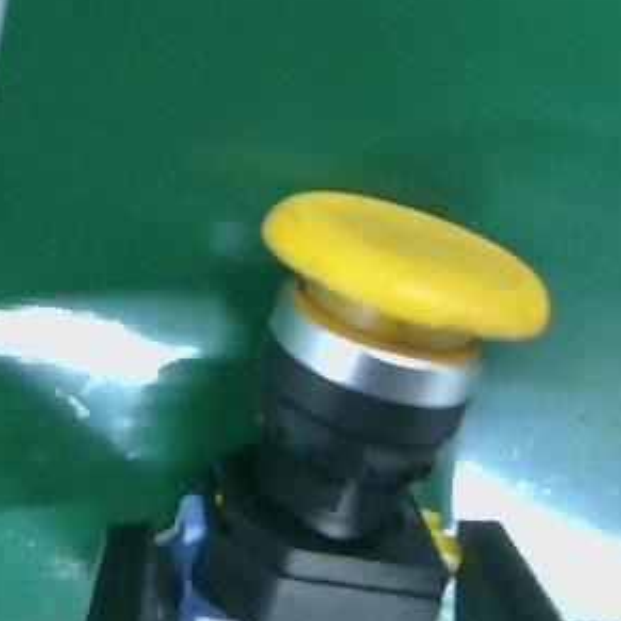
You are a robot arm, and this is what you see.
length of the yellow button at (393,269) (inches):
1.5
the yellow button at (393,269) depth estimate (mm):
124
